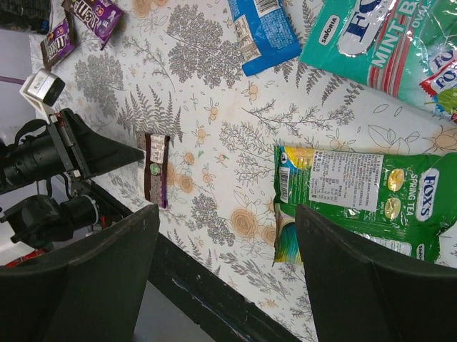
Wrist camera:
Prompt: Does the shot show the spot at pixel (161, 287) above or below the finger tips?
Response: below

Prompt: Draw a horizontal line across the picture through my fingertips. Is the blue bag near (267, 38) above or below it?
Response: above

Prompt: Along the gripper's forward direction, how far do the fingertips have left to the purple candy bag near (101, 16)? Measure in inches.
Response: 14 inches

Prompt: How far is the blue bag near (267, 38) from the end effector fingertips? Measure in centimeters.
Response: 19 centimeters

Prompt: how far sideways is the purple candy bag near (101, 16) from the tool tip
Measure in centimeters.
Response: left by 19 centimeters

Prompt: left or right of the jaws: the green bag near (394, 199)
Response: right

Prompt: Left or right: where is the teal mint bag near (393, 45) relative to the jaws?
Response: right

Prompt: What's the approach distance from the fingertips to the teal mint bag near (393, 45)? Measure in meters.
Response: 0.12 meters

